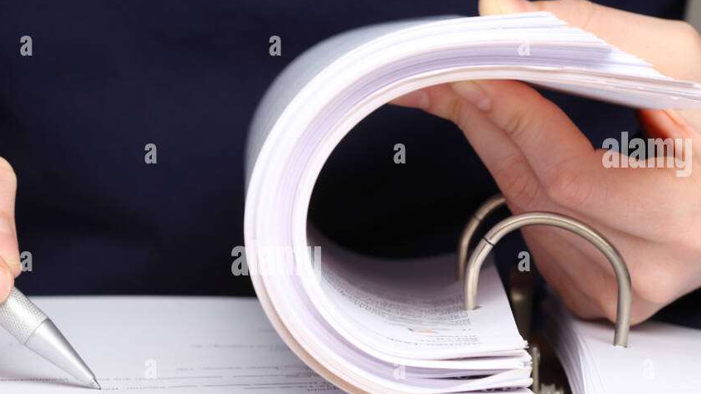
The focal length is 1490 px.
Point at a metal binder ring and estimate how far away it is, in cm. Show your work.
Position in the image: (563, 225)
Edges: (479, 242), (630, 284)
Span in the image = √((630 - 479)² + (284 - 242)²) = 157 px
Real span ≈ 4.4 cm
Depth = focal length · real span / span in the image = 1490 · 4.4 / 157 = 41.8 cm
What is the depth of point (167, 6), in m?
0.549
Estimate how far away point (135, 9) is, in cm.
55.1
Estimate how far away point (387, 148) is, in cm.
56.4
